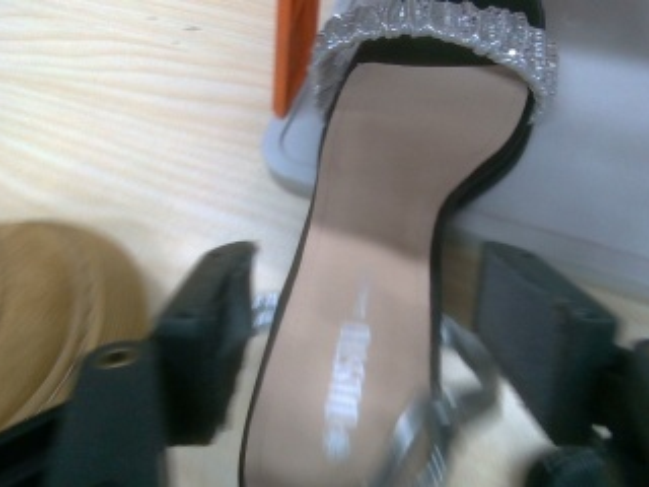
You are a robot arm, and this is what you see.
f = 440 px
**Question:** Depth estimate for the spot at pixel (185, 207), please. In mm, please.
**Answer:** 217 mm

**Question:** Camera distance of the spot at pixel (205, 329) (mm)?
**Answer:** 71 mm

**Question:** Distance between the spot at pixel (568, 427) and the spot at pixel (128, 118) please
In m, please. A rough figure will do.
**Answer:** 0.25 m

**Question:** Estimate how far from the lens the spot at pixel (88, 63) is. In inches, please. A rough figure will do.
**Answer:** 11 in

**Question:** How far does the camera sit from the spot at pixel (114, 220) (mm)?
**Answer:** 221 mm

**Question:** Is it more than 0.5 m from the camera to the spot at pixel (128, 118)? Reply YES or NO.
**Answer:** NO

